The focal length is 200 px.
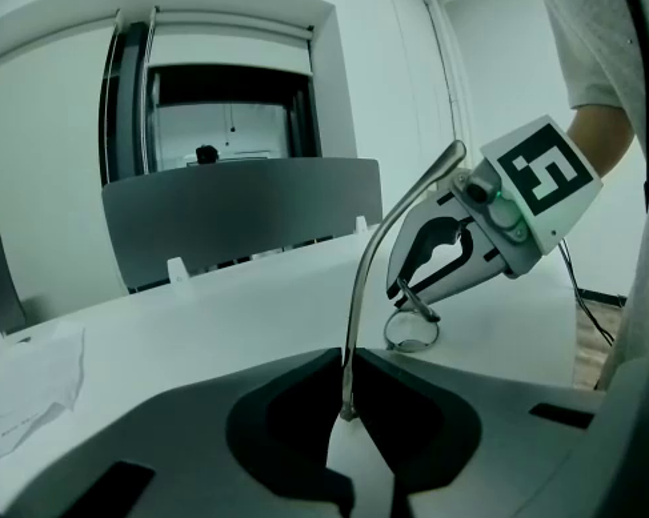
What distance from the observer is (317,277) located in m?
0.374

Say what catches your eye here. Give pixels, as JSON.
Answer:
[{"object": "glasses", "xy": [360, 277]}]

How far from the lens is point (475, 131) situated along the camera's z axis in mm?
1196

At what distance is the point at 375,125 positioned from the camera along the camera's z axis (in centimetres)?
76.0

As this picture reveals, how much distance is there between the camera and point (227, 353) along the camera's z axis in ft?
0.666

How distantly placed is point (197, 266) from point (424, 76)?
160.8 cm

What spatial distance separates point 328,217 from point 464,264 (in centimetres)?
50.3

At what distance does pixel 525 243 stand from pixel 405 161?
964 millimetres

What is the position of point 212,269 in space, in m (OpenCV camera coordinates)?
(-0.287, 0.028, 0.489)

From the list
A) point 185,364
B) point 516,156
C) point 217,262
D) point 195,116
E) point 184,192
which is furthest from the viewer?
point 195,116

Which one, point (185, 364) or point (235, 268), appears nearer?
point (185, 364)

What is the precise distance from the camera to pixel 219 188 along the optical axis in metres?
0.443

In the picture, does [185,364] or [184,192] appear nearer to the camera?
[185,364]

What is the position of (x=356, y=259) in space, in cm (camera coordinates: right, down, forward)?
(7.1, 0.0, 44.1)

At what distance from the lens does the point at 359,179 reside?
656 mm

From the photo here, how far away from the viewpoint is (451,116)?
117.3 cm

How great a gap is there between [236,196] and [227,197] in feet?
0.075

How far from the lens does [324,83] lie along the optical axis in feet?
2.440
